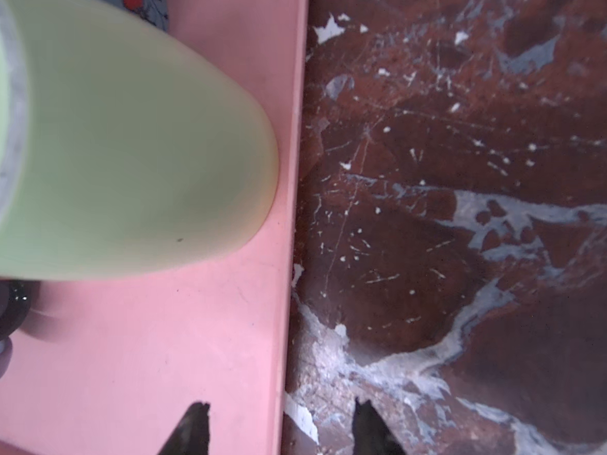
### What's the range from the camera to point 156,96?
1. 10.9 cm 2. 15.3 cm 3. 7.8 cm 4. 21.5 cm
3

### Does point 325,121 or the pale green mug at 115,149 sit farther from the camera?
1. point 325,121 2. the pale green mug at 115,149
1

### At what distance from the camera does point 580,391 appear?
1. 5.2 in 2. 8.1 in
1

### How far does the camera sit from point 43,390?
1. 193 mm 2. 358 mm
1

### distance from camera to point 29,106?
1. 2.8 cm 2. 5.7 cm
2

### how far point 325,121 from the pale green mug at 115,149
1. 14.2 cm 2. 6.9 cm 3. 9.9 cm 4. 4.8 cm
3

